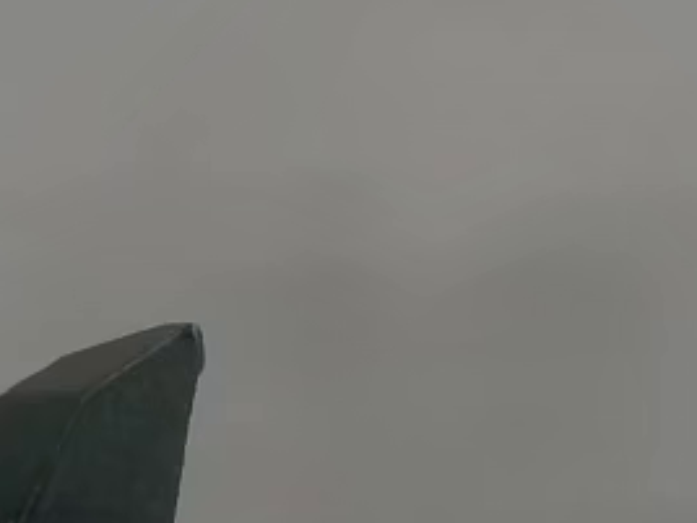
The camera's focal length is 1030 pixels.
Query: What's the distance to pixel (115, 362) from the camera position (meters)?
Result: 0.088 meters
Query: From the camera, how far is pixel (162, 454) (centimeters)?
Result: 9.2 centimeters
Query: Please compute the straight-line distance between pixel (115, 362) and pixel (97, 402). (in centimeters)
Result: 1.0 centimeters
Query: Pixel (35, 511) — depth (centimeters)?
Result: 6.6 centimeters
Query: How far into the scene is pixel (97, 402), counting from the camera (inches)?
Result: 3.1 inches
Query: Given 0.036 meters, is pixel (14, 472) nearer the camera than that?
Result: No
